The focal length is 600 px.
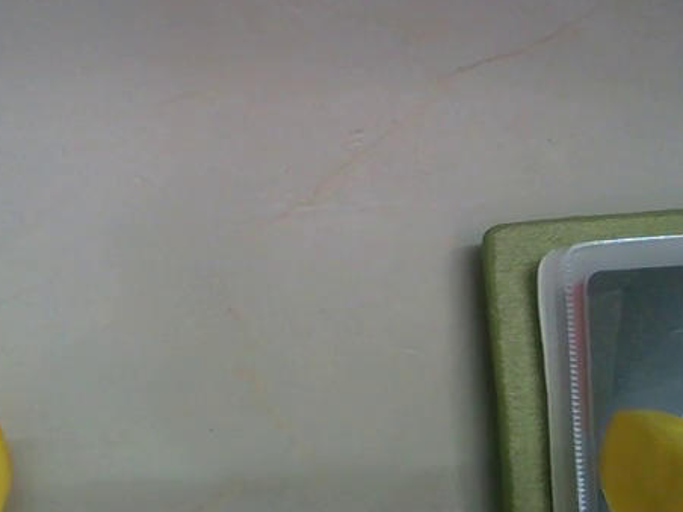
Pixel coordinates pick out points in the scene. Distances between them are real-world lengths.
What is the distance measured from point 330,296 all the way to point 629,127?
0.251 ft

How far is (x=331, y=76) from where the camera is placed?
0.382 feet

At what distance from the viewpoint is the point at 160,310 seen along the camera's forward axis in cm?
10.9

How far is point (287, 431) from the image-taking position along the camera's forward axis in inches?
4.55

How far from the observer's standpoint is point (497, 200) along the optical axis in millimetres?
126

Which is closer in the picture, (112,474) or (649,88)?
(112,474)

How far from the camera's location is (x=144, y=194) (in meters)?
0.108

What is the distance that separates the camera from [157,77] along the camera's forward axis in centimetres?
10.8

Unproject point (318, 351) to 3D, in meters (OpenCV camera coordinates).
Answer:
(-0.005, 0.018, 0.117)

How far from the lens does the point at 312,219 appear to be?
4.56 inches

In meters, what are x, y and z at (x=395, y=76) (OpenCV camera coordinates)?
(0.011, -0.036, 0.120)

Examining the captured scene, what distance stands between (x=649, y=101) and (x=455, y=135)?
0.155 ft

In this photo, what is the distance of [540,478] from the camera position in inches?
4.60

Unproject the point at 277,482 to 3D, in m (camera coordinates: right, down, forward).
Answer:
(-0.012, 0.043, 0.115)

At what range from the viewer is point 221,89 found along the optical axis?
0.111 meters

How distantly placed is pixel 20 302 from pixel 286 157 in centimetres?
5.6

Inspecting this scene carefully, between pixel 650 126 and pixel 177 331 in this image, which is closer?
pixel 177 331

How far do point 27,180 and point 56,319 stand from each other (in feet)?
0.084

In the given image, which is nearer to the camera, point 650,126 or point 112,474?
point 112,474

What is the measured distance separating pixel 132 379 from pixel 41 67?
2.35 inches

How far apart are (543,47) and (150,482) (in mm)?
118
